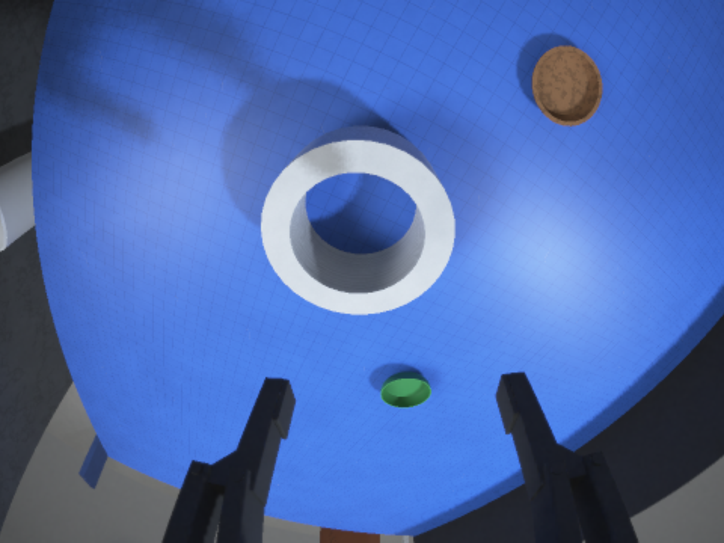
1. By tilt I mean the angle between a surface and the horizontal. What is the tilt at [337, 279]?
90 deg
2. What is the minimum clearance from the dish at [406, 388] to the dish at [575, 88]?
24.4 centimeters
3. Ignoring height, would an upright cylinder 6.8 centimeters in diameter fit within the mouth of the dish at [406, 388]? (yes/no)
no
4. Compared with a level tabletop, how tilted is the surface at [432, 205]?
0 deg
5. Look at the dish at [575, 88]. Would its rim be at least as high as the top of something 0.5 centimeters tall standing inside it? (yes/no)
yes
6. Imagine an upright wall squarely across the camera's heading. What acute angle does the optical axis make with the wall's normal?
57 deg
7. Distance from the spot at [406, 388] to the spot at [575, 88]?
30.3 centimeters
